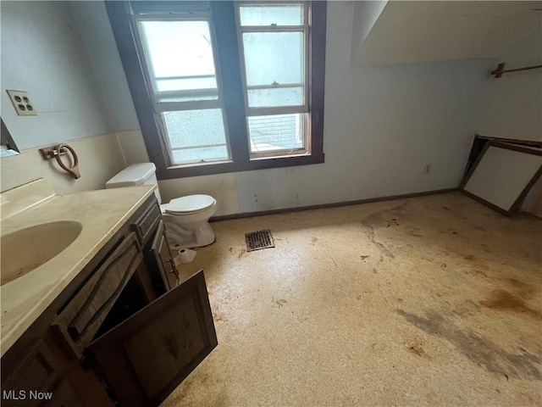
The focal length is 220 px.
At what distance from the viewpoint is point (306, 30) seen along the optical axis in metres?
1.90

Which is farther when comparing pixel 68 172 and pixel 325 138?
pixel 325 138

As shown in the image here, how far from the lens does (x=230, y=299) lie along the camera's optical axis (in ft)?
4.82

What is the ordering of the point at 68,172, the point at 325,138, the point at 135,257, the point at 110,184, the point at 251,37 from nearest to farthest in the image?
the point at 135,257, the point at 68,172, the point at 110,184, the point at 251,37, the point at 325,138

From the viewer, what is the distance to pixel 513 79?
2.12m

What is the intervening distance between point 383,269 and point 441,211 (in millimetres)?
1274

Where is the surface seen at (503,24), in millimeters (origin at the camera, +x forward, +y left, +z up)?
(1818, -1915, 1475)

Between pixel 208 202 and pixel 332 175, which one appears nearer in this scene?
pixel 208 202

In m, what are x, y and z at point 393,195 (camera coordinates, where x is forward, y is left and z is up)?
(2.66, -1.47, 0.10)

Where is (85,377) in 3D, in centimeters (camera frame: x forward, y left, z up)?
(61, 51, -48)

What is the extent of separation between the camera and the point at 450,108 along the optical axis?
233 cm

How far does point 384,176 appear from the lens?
2.54 meters

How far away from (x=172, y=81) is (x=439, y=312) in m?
2.57

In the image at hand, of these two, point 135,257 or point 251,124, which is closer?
point 135,257

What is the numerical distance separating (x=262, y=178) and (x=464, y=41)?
216 cm

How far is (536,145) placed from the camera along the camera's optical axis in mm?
2035

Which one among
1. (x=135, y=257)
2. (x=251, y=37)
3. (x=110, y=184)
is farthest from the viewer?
(x=251, y=37)

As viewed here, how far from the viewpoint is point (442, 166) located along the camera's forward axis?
2609 millimetres

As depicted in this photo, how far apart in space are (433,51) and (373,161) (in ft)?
3.49

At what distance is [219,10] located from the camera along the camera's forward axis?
5.63 ft

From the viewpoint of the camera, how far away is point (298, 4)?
183 cm

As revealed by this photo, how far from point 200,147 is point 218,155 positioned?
0.18 m

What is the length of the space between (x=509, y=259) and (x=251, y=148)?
2266mm
